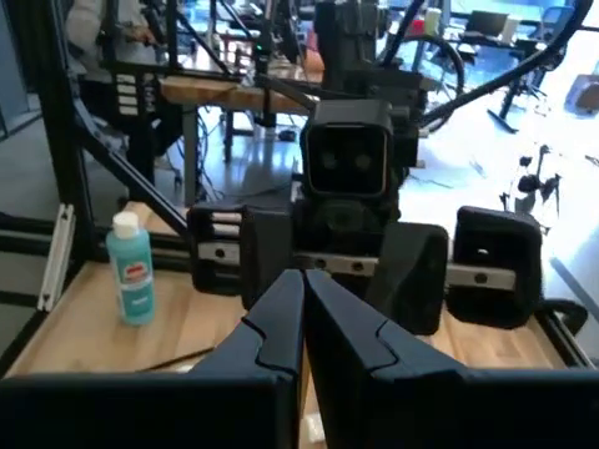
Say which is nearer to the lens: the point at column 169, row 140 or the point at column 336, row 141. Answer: point at column 336, row 141
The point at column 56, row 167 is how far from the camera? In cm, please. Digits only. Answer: 54
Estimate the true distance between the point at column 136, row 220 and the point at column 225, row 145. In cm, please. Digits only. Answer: 247
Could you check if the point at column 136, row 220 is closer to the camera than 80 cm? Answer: yes
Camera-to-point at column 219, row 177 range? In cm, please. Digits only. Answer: 256
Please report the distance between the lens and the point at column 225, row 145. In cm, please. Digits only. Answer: 287
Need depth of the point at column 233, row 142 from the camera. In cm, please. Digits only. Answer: 302
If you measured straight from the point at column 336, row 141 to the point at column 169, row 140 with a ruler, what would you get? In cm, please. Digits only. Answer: 165
